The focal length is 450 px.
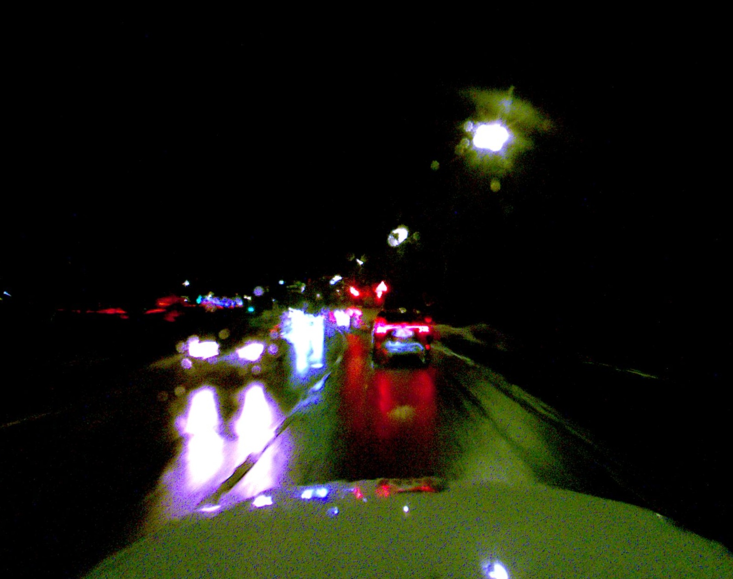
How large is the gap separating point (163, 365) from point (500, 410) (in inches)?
364

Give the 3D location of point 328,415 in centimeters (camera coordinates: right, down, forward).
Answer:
(-55, 184, 670)

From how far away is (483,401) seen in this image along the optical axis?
716 centimetres

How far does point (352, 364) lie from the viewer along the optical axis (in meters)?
12.6

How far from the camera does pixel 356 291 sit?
107 feet

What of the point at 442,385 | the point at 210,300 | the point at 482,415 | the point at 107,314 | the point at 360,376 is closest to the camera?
the point at 482,415

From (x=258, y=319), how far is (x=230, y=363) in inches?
81.4

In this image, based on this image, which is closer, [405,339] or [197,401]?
[197,401]

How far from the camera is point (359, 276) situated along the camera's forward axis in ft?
197

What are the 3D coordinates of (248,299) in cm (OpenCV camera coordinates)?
(-613, 55, 2439)

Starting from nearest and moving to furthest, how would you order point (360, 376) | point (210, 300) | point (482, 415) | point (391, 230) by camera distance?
point (482, 415) < point (360, 376) < point (391, 230) < point (210, 300)

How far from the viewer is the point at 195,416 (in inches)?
270

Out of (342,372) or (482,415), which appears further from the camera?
(342,372)

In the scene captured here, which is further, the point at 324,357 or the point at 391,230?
the point at 391,230

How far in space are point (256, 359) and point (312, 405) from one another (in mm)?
4597

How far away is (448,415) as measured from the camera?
643 cm

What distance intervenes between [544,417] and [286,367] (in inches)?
304

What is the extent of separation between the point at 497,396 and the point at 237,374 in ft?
22.0

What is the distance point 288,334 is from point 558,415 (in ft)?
28.5

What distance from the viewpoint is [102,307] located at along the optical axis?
1993 centimetres

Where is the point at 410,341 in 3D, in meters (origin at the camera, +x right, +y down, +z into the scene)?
(1.23, 1.41, 12.40)

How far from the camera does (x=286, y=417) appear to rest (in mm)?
6664

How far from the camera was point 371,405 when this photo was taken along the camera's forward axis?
23.3ft
